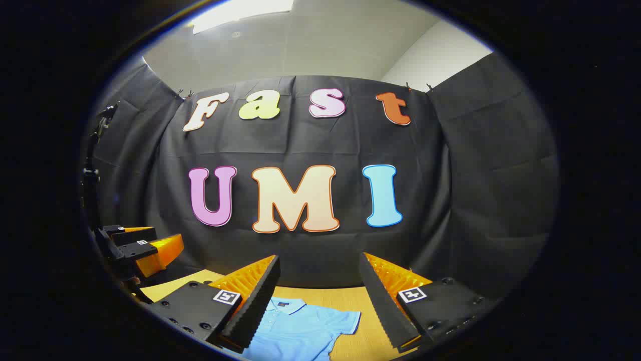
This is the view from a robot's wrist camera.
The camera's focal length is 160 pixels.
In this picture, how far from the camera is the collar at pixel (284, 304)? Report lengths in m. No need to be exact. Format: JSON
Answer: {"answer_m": 0.43}
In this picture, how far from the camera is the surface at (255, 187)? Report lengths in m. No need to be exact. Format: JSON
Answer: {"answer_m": 0.62}
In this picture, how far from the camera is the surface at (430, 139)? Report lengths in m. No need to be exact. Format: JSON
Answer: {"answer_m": 0.74}
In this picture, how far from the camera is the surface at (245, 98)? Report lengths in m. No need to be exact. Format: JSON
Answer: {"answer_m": 0.69}
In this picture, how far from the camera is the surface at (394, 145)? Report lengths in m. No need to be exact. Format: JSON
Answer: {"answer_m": 0.72}
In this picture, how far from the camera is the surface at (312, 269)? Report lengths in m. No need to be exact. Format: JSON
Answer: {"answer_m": 0.59}
